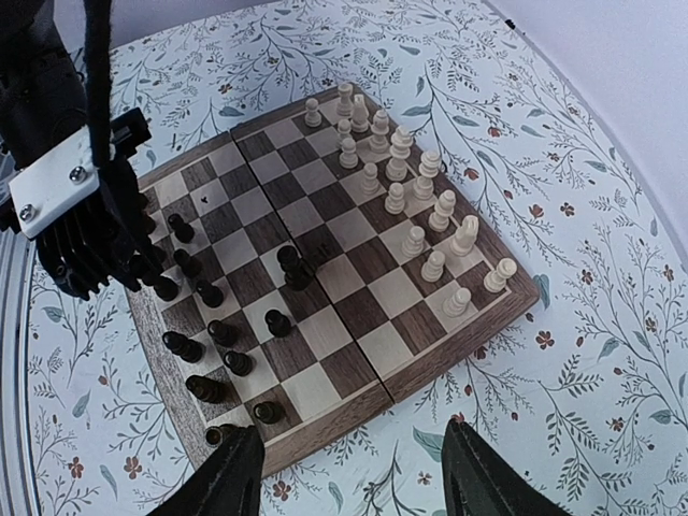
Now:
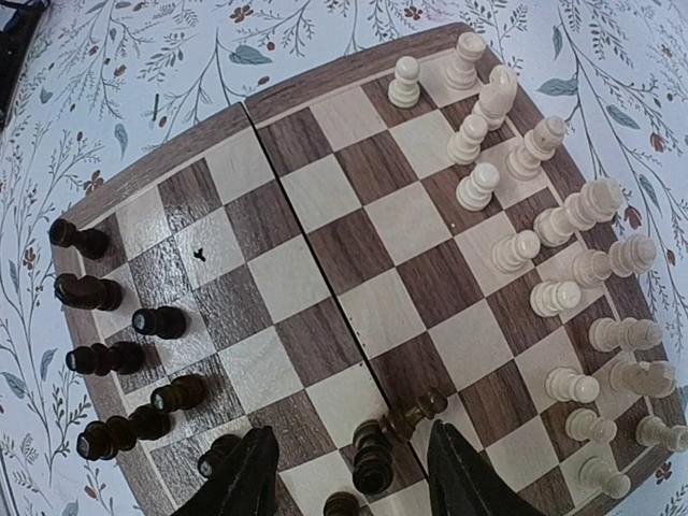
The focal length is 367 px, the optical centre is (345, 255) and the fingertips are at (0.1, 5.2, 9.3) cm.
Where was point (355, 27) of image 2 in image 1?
[292, 92]
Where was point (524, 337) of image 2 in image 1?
[383, 224]
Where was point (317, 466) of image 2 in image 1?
[265, 299]
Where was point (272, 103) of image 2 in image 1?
[244, 130]
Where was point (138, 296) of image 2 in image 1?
[166, 224]
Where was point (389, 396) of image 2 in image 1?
[304, 254]
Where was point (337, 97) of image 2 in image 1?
[278, 125]
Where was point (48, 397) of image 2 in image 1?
[82, 314]
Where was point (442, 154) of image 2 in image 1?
[333, 145]
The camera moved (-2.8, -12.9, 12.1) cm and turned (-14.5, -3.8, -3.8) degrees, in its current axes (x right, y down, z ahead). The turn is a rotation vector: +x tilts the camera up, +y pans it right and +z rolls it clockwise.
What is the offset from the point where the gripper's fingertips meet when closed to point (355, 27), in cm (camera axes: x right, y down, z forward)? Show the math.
In image 1: (292, 92)
Lens distortion: too large to triangulate
Depth: about 21.7 cm
Right of the camera: about 0.7 cm
Down from the camera: about -15.5 cm
From the fingertips = (right, down, depth) - fingertips = (0.7, -15.5, 21.7) - (0.1, 5.2, 9.3) = (0.6, -20.7, 12.4) cm
Between the fingers? no
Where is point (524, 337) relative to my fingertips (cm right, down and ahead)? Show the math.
In image 1: (383, 224)
Lens distortion: large, but it mostly cancels out here
Corrected for the turn = (383, 224) rotated by (14.5, 3.8, 3.8) degrees = (416, 129)
Shift in y = 129 - 337 = -208 px
Pixels from centre = 129 - 255 = -126 px
Depth = (focal length * move down - pixels from centre * move ahead) / shift = (367 * (-12.9) - (-126) * 12.1) / (-208) = (-4734.3 - (-1524.6)) / (-208) = -3209.7 / (-208) = 15.4 cm
Right of the camera: about 8.3 cm
Down from the camera: about 3.8 cm
From the fingertips = (right, down, depth) - fingertips = (8.3, 3.8, 15.4) - (0.1, 5.2, 9.3) = (8.2, -1.4, 6.1) cm
Between the fingers? no
